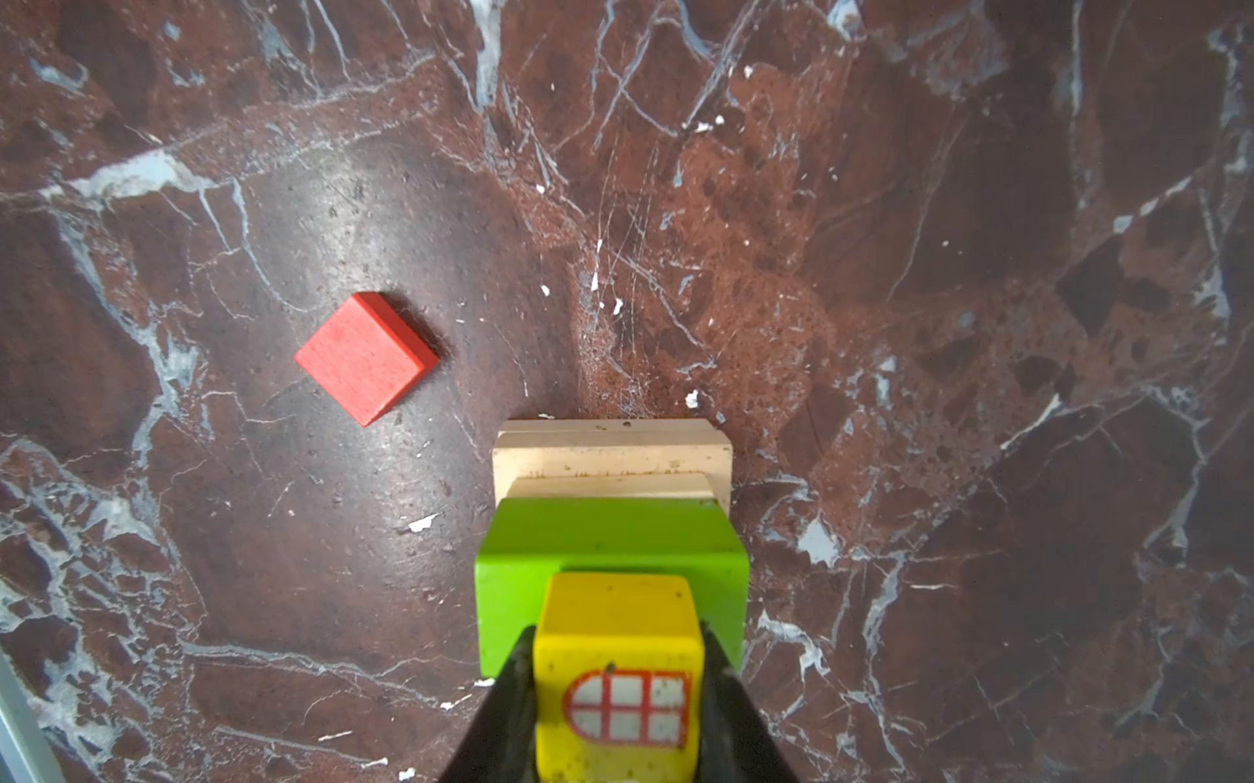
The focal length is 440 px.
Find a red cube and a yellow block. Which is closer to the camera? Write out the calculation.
Red cube: at (363, 357), depth ≈ 14.3 cm
Yellow block: at (620, 648), depth ≈ 7.6 cm
Comparison: 7.6 < 14.3
Closer: yellow block
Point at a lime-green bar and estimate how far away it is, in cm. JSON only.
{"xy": [546, 534], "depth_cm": 10.5}
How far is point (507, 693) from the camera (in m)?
0.073
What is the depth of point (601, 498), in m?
0.123
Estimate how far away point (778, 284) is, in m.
0.156
